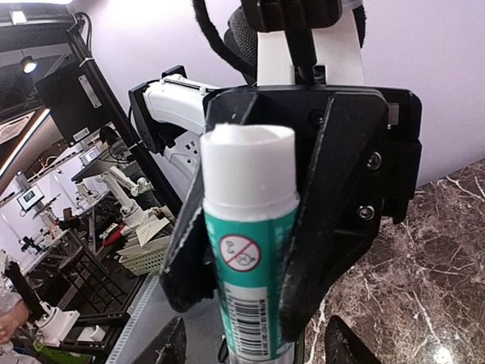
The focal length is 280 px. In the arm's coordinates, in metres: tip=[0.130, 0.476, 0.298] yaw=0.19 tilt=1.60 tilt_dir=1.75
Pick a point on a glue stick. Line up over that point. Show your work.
Glue stick: pixel (248, 160)
Going straight down, the gripper lands: below the image
Error right in the image: about 0.029 m
Error up in the image: about -0.011 m, ignoring height (the point only appears above the landing spot because of the viewpoint)
Image right, in the arm's axes = (cos(yaw), sin(yaw)) = (cos(0.19), sin(0.19)) = (0.982, 0.189)
Image up, in the arm's axes = (-sin(yaw), cos(yaw)) = (-0.189, 0.982)
Move = error right * image right + error up * image up = 0.029 * (0.982, 0.189) + (-0.011) * (-0.189, 0.982) = (0.031, -0.005) m
New position = tip + move = (0.130, 0.476) + (0.031, -0.005) = (0.161, 0.471) m
Length of the move = sqrt(0.031^2 + (-0.005)^2) = 0.031 m
Lined up to begin with (within 0.02 m)? 0.031 >= 0.02, so no
